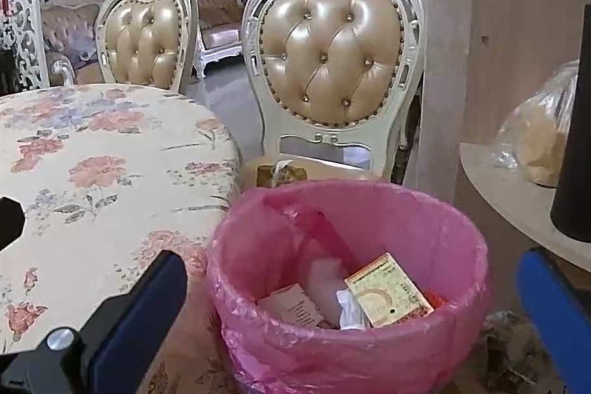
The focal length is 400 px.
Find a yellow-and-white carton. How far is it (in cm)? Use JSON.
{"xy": [387, 291], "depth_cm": 34.5}
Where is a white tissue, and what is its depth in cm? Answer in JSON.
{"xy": [350, 309], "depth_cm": 35.8}
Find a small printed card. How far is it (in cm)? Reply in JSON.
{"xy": [288, 306], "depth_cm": 38.9}
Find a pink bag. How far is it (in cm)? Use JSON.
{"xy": [288, 344], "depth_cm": 23.4}
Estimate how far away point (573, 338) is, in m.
0.07
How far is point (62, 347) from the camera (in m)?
0.06
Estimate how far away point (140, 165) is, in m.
0.50
